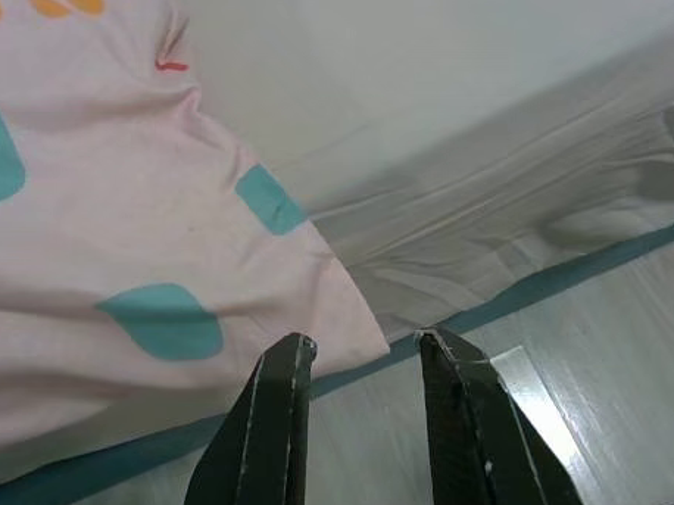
camera to the point at 529,464 distance pls
(in m) Answer in a sentence.
The photo places the point at 529,464 at a depth of 0.075 m.
What's the z-distance of the point at 127,270 from the camera? (in m) Tell me briefly.
The point at 127,270 sits 0.210 m from the camera.
Please report the distance between the lens and the point at 24,332. (in m) Answer in a sentence.
The point at 24,332 appears at a camera distance of 0.209 m.
Check whether the distance from the camera to the point at 158,202 is below 0.1 m. (yes/no)
no
is the point at 218,175 further away than 0.43 m from cam
(yes/no)
no
Compute the depth of the point at 558,198 in camera coordinates. (in m) Answer in a sentence.
Measured from the camera, the point at 558,198 is 0.397 m away.
camera to the point at 452,404 distance pls
(in m) Answer in a sentence.
The distance between the lens and the point at 452,404 is 0.089 m.
